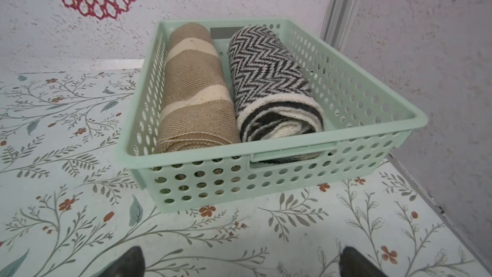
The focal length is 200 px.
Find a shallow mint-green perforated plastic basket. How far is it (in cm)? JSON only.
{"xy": [198, 177], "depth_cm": 16.4}
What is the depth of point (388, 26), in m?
0.325
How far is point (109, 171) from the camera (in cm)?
23.0
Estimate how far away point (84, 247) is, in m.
0.172
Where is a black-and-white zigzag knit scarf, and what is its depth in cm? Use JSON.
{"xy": [278, 109], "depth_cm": 18.5}
